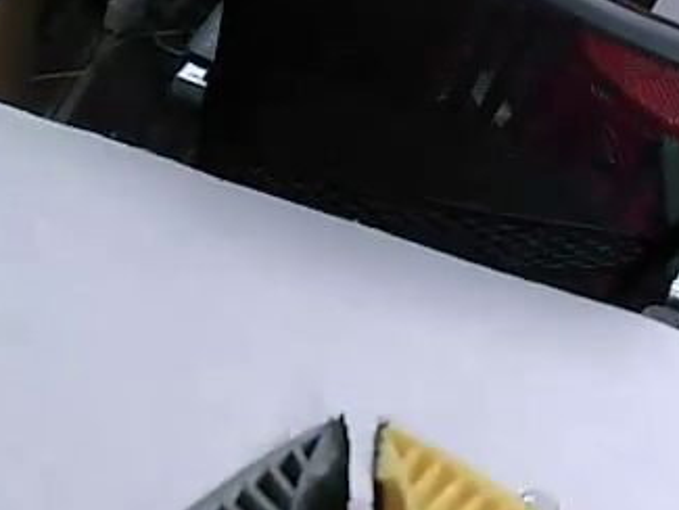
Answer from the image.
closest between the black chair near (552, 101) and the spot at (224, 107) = The black chair near (552, 101)
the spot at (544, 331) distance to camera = 0.636 m
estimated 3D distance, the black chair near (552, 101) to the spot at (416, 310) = 0.199 m
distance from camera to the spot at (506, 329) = 0.626 m
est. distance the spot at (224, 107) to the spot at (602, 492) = 0.441 m
